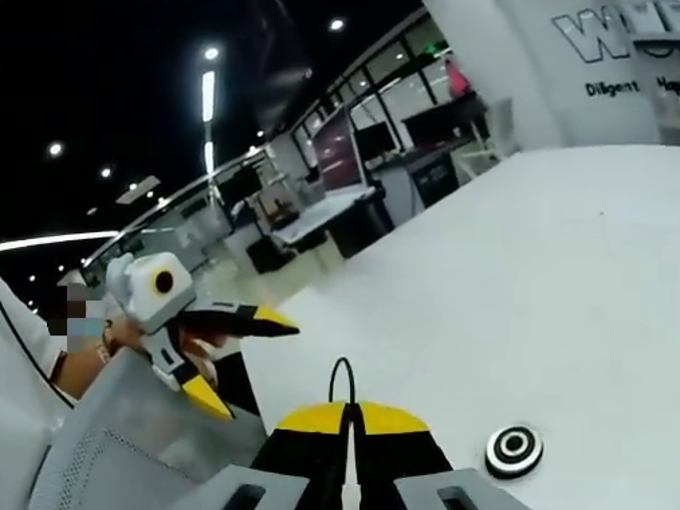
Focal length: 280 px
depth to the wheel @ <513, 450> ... 13 cm.
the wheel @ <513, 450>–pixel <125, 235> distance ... 547 cm.
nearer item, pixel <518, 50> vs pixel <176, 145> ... Pixel <518, 50>.
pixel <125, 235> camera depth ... 395 cm.
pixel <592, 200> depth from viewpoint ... 38 cm.
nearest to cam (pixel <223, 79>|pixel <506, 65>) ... Pixel <506, 65>.
